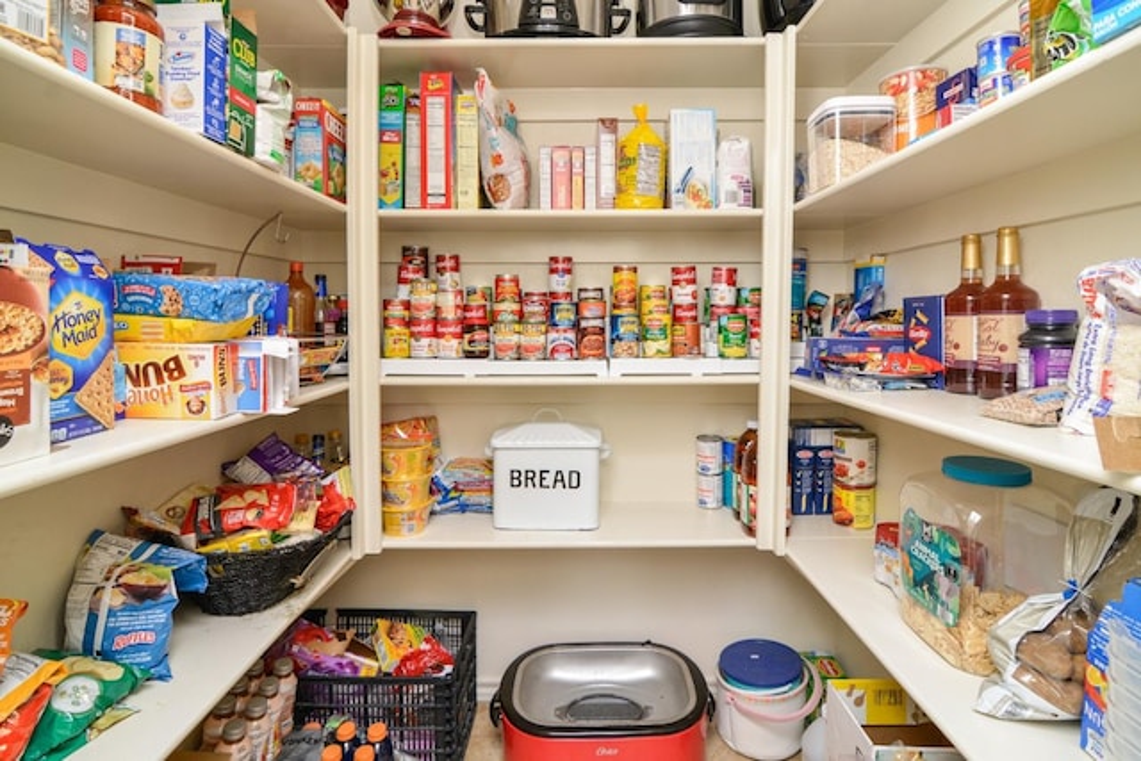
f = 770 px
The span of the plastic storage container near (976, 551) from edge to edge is 22 centimeters.
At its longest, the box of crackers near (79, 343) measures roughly 21 centimeters.
